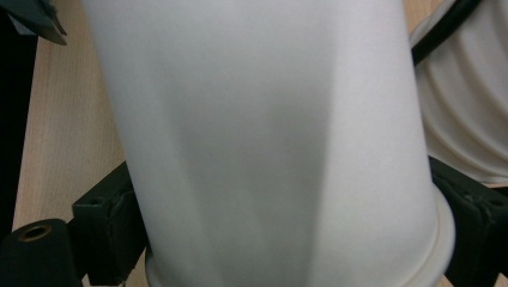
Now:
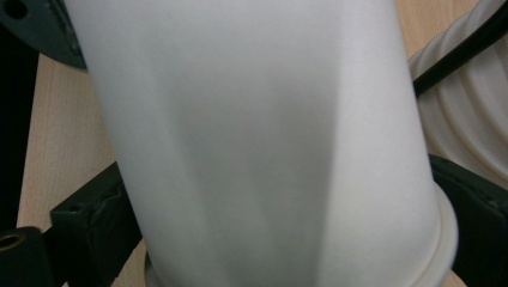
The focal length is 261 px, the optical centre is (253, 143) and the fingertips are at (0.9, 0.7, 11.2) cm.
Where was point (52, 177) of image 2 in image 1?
[49, 168]
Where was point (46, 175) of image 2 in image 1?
[43, 166]
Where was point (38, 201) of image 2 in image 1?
[36, 191]
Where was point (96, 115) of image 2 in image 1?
[92, 110]
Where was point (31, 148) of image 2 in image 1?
[28, 141]
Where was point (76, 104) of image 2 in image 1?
[72, 99]
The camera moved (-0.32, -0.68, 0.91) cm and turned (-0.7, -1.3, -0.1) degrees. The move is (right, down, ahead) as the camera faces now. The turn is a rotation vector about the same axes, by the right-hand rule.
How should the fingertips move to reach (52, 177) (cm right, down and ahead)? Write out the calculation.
Same point in image 1: (49, 168)
Lens distortion: small
Without the rotation = (49, 168) rotated by (0.7, 1.3, 0.1) degrees = (59, 164)
Shift in y = 164 − 177 = -13 px
Pixels from centre = 164 − 143 = 21 px
Depth = (focal length × move down − pixels from centre × move ahead) ÷ shift = (261 × (-0.68) − 21 × 0.91) ÷ (-13) = (-177.48 − 19.11) ÷ (-13) = -196.59 ÷ (-13) = 15.1 cm
Right of the camera ≈ -11.8 cm
Down from the camera ≈ 2.0 cm
Offset = (right, down, depth) − fingertips = (-11.8, 2.0, 15.1) − (0.9, 0.7, 11.2) = (-12.7, 1.3, 3.9) cm
If I closed now, would that point be between the fingertips? no
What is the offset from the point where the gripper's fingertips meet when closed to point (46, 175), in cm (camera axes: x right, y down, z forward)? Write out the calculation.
Same point in image 1: (43, 166)
Lens distortion: small
Without the rotation = (43, 166) rotated by (0.7, 1.3, 0.1) degrees = (53, 162)
Shift in y = 162 − 175 = -13 px
Pixels from centre = 162 − 143 = 19 px
Depth = (focal length × move down − pixels from centre × move ahead) ÷ shift = (261 × (-0.68) − 19 × 0.91) ÷ (-13) = (-177.48 − 17.29) ÷ (-13) = -194.77 ÷ (-13) = 15.0 cm
Right of the camera ≈ -12.1 cm
Down from the camera ≈ 1.9 cm
Offset = (right, down, depth) − fingertips = (-12.1, 1.9, 15.0) − (0.9, 0.7, 11.2) = (-13.0, 1.2, 3.8) cm
If I closed now, would that point be between the fingertips? no
